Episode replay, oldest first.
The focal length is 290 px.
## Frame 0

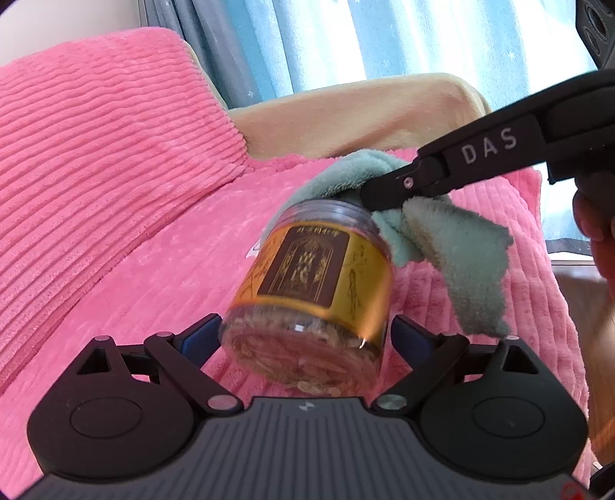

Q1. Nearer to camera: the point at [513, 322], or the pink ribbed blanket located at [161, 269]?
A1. It looks like the point at [513, 322] is nearer.

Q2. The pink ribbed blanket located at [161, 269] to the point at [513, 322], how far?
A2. Roughly 14.9in in a straight line.

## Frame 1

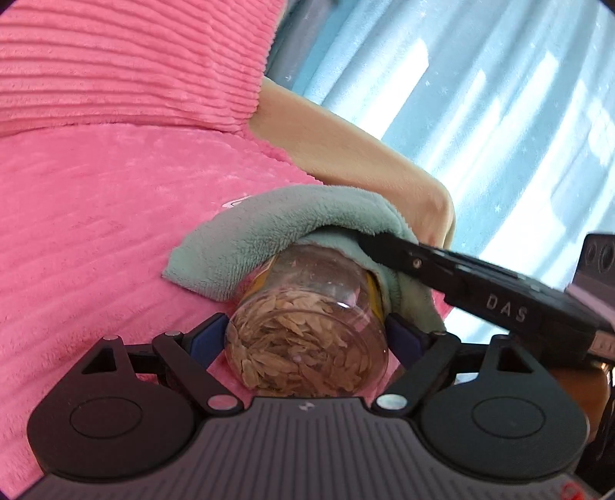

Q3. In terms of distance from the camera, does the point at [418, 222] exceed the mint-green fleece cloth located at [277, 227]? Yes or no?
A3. Yes.

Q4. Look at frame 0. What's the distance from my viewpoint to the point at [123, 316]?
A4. It's 10.5in away.

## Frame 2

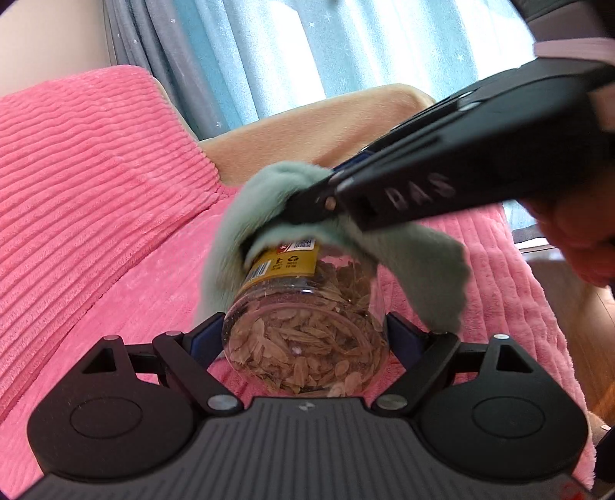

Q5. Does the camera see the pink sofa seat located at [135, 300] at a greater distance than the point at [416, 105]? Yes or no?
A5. No.

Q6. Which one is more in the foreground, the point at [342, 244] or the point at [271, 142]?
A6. The point at [342, 244] is in front.

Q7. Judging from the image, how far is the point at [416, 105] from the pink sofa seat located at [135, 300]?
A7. Estimated: 23.9in.

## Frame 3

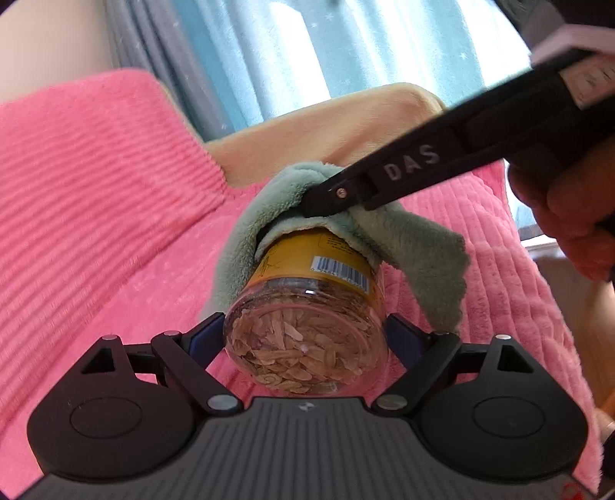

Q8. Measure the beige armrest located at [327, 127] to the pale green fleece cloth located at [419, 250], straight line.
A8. 20.9in or so.

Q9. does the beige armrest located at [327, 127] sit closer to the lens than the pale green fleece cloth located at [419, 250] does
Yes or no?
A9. No.

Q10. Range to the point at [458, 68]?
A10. It's roughly 22.0in from the lens.

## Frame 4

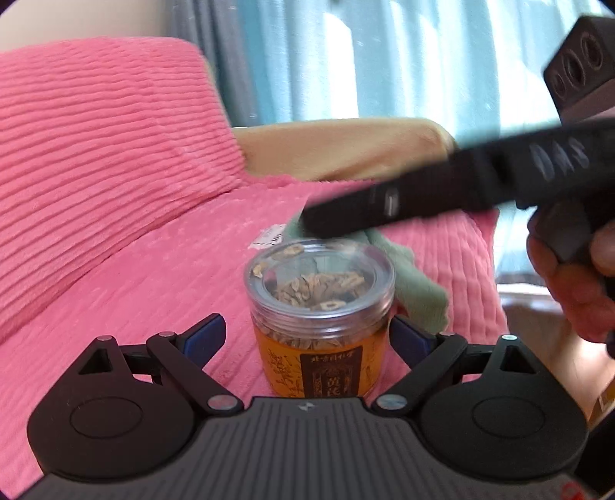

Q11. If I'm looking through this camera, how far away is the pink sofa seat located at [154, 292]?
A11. About 12.2in.

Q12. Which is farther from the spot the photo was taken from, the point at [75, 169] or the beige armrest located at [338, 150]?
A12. It's the beige armrest located at [338, 150].

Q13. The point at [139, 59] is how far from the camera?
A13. I'd say 16.8in.

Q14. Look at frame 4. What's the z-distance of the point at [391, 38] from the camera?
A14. Roughly 24.3in.

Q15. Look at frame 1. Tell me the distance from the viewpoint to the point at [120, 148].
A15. 11.3in or so.

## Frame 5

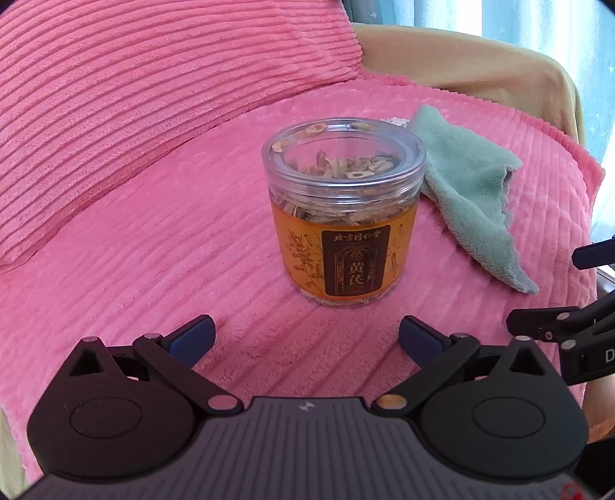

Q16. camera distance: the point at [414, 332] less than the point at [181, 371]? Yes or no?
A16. No.

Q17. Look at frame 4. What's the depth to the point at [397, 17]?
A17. It's about 22.7in away.

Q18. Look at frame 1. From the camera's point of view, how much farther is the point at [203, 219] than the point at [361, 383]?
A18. by 6.1in

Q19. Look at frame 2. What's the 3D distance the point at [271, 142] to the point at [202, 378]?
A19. They're about 25.1in apart.

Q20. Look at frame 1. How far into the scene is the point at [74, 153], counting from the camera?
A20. It's 8.8in away.

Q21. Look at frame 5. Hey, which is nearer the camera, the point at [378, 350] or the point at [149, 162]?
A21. I'd say the point at [378, 350].

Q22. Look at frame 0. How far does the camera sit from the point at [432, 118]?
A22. Close to 19.3in.

